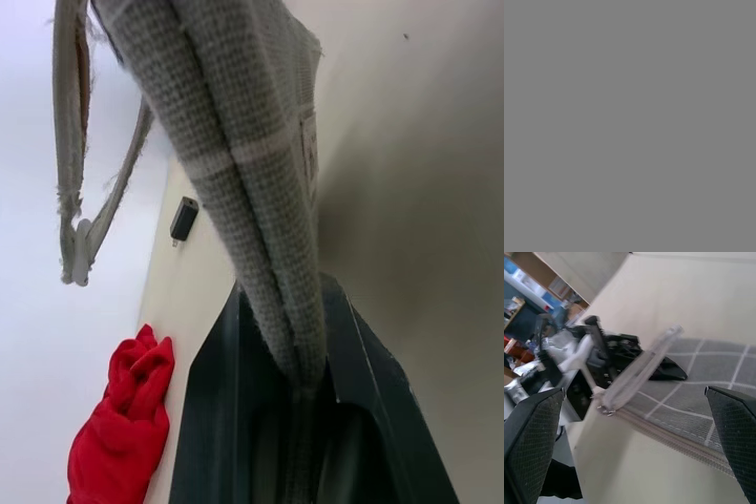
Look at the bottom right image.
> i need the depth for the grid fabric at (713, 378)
19.8 cm
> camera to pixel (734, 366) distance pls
19.6 cm
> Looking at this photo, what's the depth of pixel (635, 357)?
21.4 cm
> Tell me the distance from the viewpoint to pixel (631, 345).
22.4 cm
